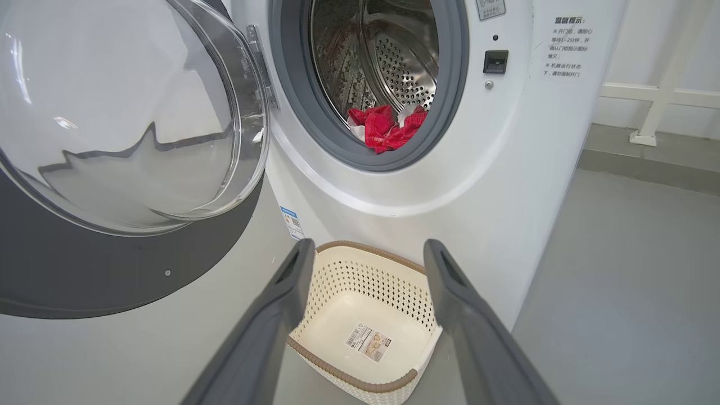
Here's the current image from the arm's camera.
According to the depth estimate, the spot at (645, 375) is 45 cm from the camera.
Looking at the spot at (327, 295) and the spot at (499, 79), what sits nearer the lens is the spot at (499, 79).
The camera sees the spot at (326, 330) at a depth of 60 cm.
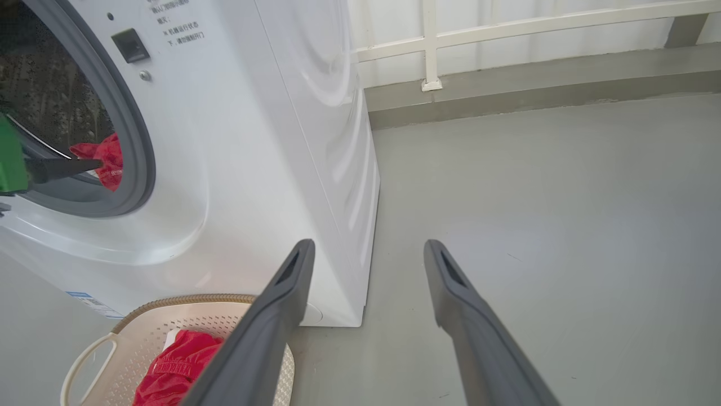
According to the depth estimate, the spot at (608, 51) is 101 cm from the camera.
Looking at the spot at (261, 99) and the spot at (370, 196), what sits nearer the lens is the spot at (261, 99).
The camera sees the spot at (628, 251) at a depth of 51 cm.
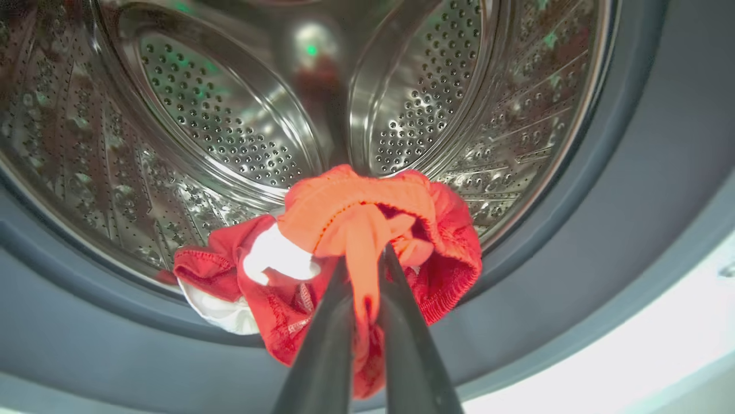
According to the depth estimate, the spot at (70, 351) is 14 cm from the camera.
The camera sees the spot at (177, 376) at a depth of 17 cm.
